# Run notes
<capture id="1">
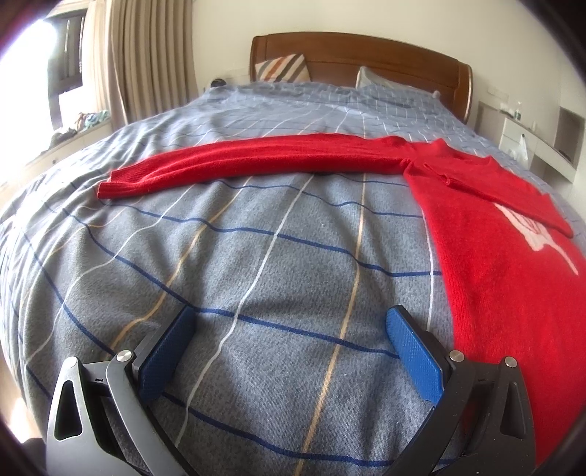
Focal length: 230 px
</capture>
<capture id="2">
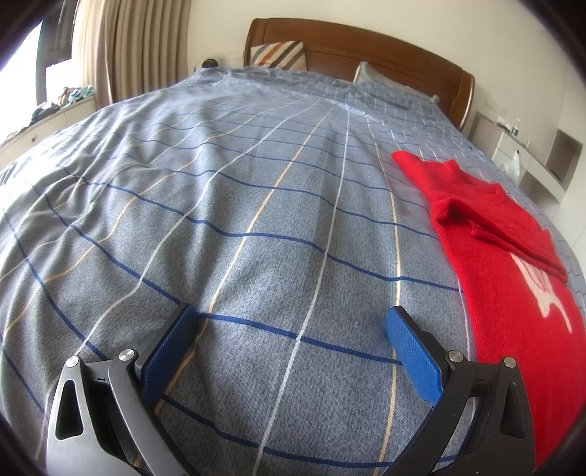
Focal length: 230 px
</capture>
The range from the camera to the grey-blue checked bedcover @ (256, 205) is 147mm.
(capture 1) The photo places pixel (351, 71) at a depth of 1259mm.
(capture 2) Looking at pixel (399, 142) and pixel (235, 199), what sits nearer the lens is pixel (235, 199).
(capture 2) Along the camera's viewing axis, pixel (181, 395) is 65mm out.
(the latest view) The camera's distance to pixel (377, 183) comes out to 204mm.
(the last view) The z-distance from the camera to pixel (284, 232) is 132mm.
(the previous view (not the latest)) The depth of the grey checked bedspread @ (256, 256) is 116mm.
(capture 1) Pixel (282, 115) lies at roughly 455mm from the camera.
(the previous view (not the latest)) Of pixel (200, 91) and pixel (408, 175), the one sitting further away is pixel (200, 91).
